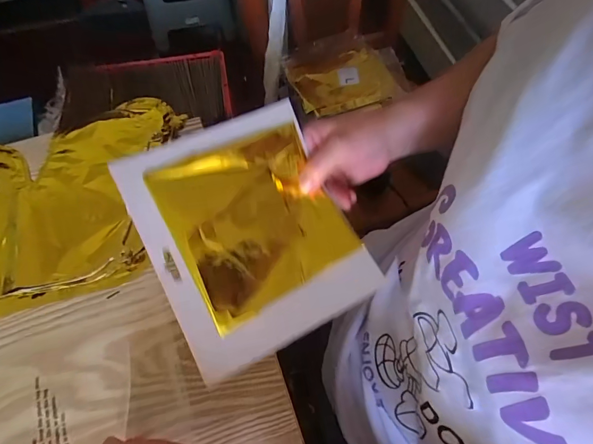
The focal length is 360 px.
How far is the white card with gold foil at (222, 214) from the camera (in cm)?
30.9
